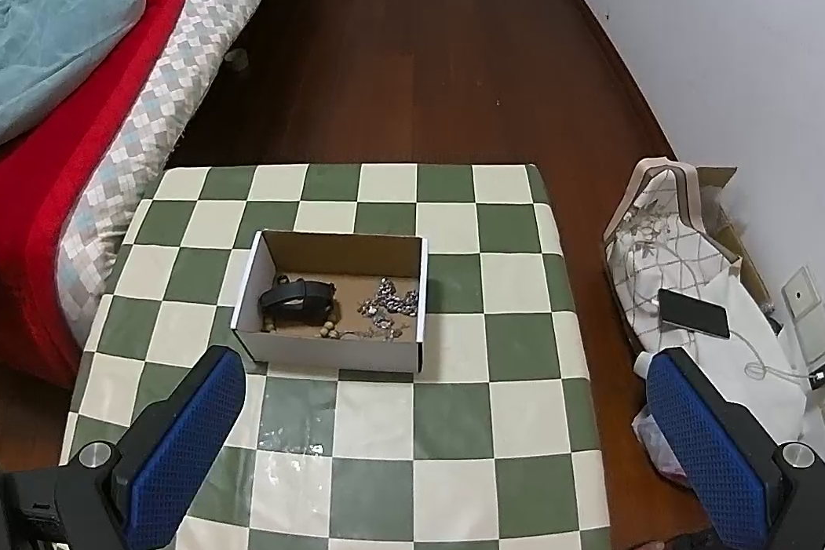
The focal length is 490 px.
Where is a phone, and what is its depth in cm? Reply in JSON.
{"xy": [681, 311], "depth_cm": 77.9}
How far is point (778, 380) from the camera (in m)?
0.64
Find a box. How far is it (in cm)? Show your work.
Position in the image: (350, 261)
Opposite edges: (326, 369), (333, 234)
Apparent size = sqrt((333 - 326)**2 + (369 - 234)**2) = 135 px
Physical size ~ 13.8 cm
Depth = focal length * physical size / apparent size = 490 * 13.8 / 135 = 50.1 cm
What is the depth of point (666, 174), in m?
0.85
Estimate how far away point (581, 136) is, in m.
1.41
